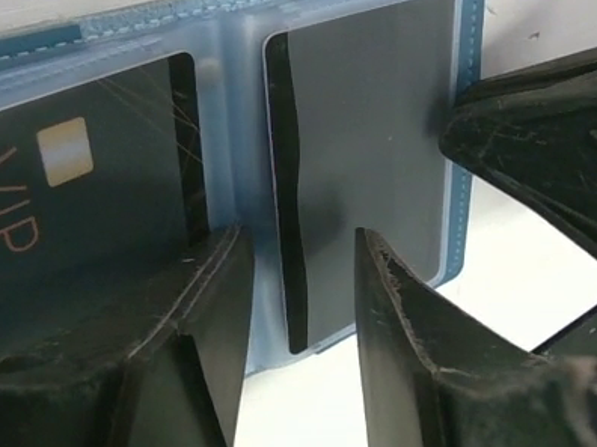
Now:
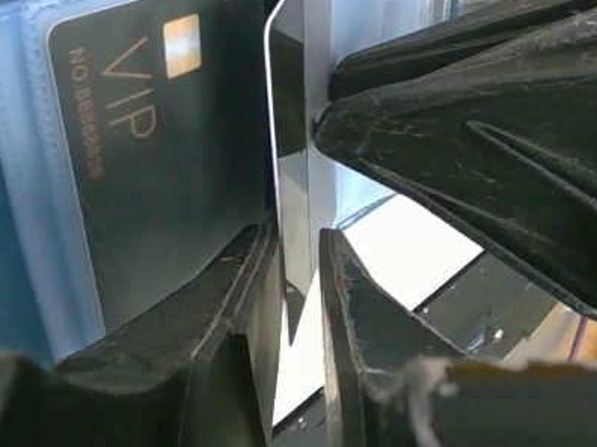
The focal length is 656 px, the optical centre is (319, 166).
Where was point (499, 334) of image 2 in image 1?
out of view
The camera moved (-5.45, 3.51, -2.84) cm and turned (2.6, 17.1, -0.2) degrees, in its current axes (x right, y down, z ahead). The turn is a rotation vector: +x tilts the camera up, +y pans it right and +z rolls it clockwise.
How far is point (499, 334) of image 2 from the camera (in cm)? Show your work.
Same point in image 1: out of view, so can't triangulate
Estimated depth ≈ 40.7 cm
